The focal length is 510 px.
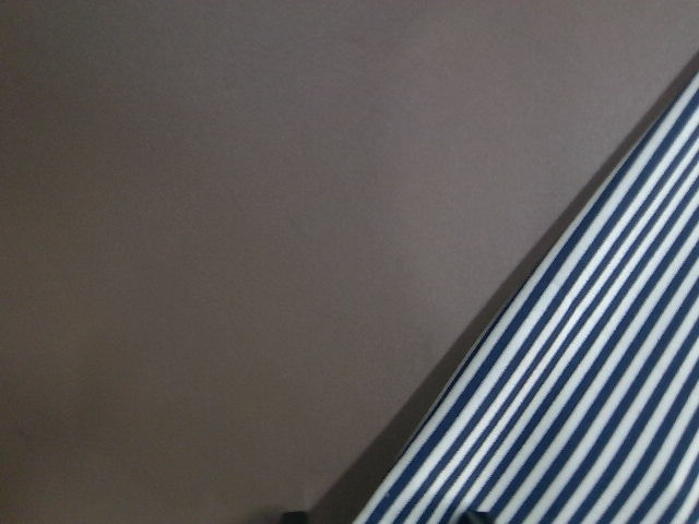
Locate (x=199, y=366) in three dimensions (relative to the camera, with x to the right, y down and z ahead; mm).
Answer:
(-48, 32, 161)

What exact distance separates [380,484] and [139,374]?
8.3 cm

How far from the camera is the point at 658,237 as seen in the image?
164 mm

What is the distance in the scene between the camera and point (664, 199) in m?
0.165

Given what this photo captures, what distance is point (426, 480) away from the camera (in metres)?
0.155

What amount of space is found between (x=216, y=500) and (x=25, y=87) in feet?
0.490

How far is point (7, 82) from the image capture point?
0.558 feet

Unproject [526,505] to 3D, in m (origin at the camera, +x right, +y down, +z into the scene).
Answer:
(0.054, 0.074, 0.155)

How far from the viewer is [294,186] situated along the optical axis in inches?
6.57

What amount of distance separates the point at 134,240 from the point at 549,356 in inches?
5.43

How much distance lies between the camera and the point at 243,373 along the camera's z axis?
0.160 metres

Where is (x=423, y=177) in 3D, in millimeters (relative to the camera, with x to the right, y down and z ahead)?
(24, -29, 167)

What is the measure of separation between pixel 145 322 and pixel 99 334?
1.5cm

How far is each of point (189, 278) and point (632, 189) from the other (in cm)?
14.7

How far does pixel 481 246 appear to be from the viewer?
165mm

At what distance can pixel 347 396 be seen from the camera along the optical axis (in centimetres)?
16.0

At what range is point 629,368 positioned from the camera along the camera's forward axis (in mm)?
160

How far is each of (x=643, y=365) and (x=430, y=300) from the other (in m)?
0.070
